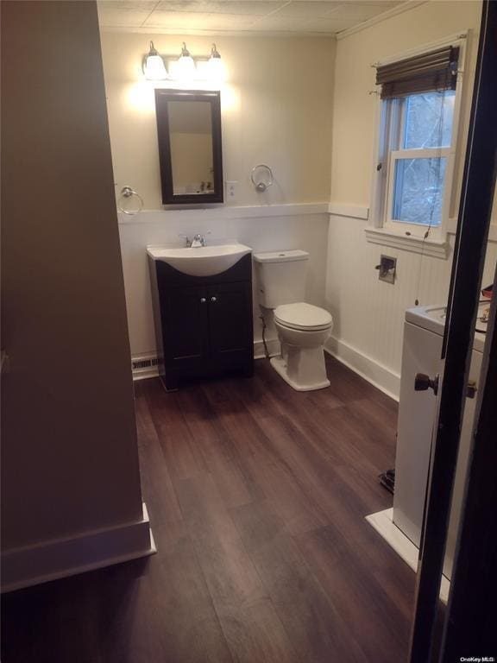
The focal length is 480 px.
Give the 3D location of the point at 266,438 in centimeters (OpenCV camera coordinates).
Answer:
(10, 58, 259)

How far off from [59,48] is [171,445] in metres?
1.86

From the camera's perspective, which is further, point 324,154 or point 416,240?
point 324,154

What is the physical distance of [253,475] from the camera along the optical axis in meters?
2.28

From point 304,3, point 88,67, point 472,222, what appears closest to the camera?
point 472,222

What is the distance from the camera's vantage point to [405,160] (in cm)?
278

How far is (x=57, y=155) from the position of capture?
4.50 feet

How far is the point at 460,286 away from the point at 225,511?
5.51ft

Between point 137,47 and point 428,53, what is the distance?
1661 mm

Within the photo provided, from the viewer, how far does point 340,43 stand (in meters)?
3.16

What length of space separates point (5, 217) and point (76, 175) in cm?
23

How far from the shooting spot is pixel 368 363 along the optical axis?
10.6ft

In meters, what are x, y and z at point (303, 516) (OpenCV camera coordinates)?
(0.23, 0.78, 2.00)

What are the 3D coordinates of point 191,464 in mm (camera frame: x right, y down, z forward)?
(-286, 665, 2373)

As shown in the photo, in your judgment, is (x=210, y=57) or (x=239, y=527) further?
(x=210, y=57)

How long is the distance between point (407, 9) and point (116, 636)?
3083 mm

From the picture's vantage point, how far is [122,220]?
3055 mm

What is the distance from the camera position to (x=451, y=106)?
7.70ft

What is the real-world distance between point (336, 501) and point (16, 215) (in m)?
1.67

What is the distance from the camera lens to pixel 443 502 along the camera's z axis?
0.70 m

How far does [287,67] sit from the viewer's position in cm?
317

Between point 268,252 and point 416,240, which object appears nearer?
point 416,240

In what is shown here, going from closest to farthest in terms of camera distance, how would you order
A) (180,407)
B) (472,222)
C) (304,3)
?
(472,222) < (304,3) < (180,407)
